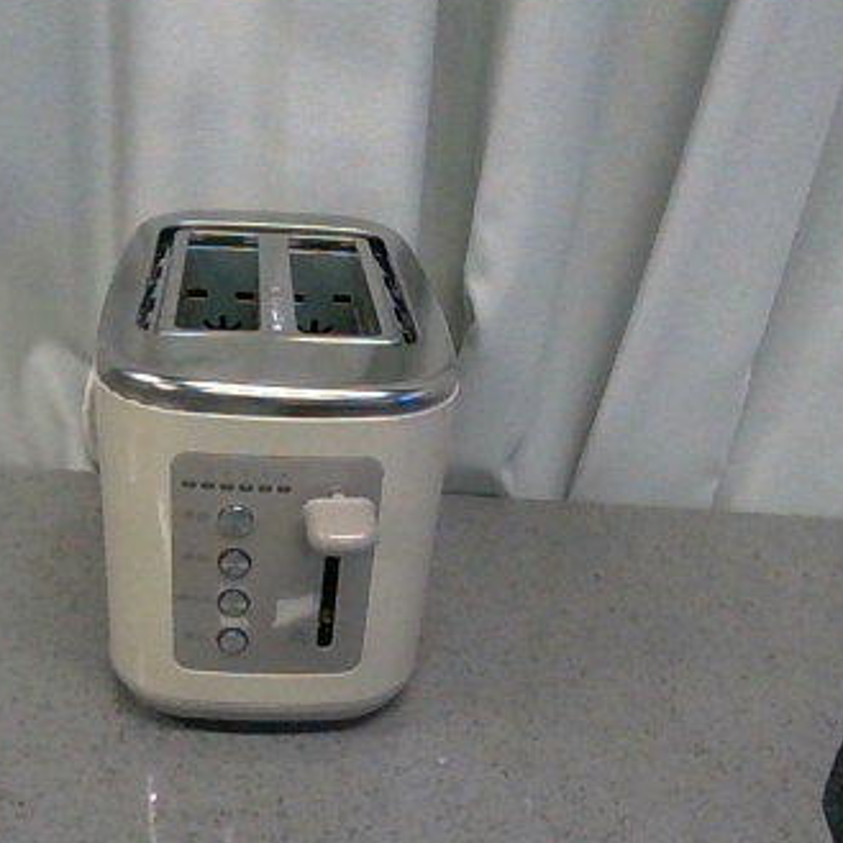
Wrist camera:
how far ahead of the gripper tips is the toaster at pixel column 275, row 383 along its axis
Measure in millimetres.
293
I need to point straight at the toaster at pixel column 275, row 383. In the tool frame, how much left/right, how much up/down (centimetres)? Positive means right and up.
(-1.8, -6.6)
